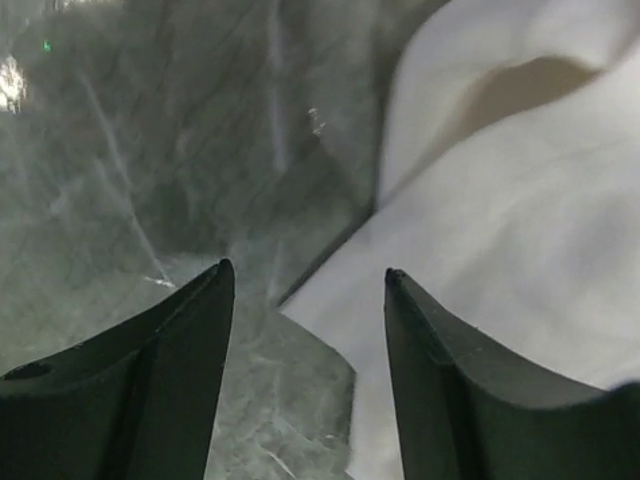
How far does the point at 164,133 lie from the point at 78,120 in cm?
2.1

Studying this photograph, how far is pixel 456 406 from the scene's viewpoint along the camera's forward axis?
68 mm

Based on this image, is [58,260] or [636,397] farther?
[58,260]

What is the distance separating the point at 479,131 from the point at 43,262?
127mm

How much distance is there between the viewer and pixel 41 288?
151mm

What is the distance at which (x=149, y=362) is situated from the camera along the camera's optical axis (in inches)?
3.30

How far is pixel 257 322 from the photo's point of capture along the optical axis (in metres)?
0.175

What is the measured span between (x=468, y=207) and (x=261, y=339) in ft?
0.264

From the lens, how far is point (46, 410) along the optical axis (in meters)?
0.055

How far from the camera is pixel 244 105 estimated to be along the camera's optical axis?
14.0 centimetres

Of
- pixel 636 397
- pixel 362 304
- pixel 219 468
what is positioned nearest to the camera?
pixel 636 397

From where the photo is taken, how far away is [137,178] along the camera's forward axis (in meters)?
0.142

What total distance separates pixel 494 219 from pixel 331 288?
0.184ft

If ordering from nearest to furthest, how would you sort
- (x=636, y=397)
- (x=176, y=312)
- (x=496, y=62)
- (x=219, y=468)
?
(x=636, y=397) → (x=176, y=312) → (x=496, y=62) → (x=219, y=468)

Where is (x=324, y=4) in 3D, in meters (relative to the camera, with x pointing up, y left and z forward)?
(0.060, -0.001, 0.132)

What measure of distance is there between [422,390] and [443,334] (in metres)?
0.011

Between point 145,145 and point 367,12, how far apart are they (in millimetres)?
68

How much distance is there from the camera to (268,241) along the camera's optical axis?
0.162 metres

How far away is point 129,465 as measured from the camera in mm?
77

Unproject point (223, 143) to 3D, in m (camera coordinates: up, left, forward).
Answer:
(0.027, 0.026, 0.143)

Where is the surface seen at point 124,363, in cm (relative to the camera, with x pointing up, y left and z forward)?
(-1.8, 2.9, 8.0)

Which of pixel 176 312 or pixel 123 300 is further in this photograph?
pixel 123 300

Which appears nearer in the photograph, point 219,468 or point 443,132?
point 443,132
